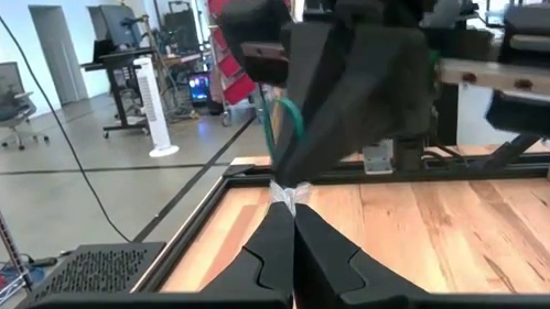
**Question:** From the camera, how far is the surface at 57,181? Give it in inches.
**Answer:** 121.9 in

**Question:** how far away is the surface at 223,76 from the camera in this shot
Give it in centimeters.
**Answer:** 378.5 cm

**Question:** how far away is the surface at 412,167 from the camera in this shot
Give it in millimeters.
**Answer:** 693 mm

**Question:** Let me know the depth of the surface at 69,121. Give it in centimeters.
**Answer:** 532.1 cm

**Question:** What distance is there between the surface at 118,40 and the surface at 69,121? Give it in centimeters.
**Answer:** 233.1 cm

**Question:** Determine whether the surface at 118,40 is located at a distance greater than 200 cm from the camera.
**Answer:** yes

